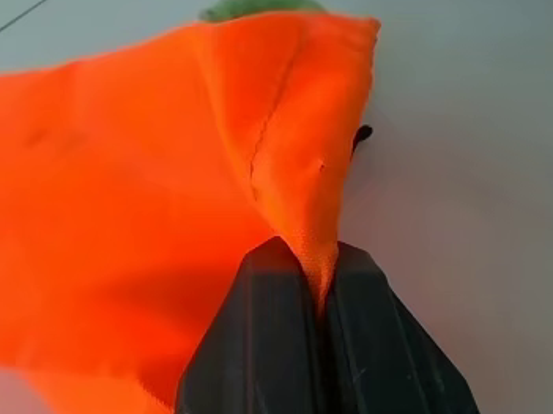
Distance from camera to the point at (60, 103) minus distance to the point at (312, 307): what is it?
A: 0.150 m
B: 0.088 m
B
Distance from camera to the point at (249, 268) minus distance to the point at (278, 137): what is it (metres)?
-0.023 m.
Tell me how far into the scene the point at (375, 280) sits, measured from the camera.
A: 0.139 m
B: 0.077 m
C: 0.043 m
B
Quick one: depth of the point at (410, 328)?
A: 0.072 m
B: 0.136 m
A
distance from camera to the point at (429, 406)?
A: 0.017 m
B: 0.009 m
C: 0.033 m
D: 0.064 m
D
